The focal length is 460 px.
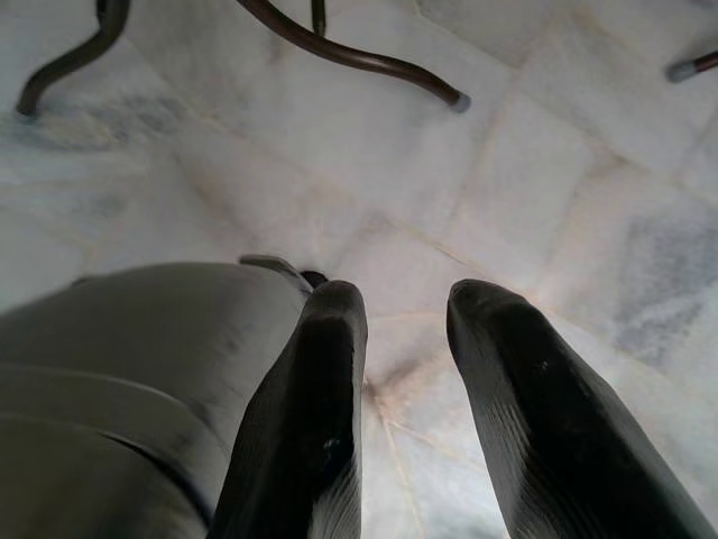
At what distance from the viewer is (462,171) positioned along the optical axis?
65.2 cm

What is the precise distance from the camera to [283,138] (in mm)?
651

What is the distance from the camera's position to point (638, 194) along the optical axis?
2.148ft

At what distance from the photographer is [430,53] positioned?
0.666 m

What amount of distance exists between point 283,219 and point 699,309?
609 millimetres

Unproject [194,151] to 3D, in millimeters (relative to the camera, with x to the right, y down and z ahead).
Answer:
(-239, -163, 648)

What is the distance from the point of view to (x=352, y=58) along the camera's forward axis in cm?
53.7

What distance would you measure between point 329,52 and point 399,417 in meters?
0.475

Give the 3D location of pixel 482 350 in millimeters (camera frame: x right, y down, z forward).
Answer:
(20, 14, 75)

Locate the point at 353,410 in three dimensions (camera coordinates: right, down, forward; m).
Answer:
(-0.001, 0.020, 0.063)

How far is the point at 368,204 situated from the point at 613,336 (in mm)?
395

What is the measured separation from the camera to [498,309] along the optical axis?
75mm

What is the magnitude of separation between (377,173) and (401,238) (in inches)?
3.94

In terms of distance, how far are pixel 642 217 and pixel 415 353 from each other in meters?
0.385

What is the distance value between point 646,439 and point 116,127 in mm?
743

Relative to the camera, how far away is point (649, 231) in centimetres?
65.1

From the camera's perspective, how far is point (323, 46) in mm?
514

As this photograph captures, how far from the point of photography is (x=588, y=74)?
2.202 ft
